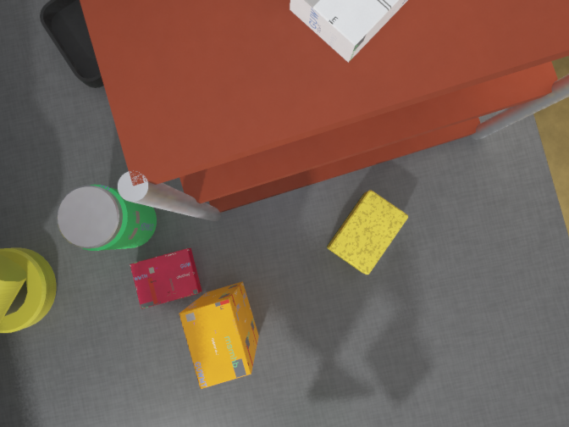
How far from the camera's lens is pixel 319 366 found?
60.6 centimetres

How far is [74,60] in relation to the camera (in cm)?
62.5

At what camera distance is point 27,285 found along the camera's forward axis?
571 millimetres

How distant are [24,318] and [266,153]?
44.3cm

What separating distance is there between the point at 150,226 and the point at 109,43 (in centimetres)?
34.6

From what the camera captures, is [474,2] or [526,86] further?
[526,86]

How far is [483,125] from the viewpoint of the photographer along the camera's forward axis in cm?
59.2

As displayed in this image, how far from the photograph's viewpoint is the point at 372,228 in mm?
579

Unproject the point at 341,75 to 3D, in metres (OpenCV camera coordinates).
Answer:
(0.039, -0.094, 0.275)

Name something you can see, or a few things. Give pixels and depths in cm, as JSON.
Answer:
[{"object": "jar", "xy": [104, 219], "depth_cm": 46.9}, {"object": "sponge", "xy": [367, 231], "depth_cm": 57.9}, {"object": "box", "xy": [221, 335], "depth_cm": 43.9}]

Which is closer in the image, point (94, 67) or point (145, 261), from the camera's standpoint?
point (145, 261)

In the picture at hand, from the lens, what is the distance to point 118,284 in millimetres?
608

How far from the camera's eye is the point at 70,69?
2.056 ft

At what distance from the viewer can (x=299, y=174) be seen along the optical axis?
60.5 centimetres

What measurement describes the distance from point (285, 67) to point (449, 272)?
0.46 meters

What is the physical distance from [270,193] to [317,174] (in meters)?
0.08

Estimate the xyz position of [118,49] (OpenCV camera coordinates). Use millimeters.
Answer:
(-116, -114, 274)
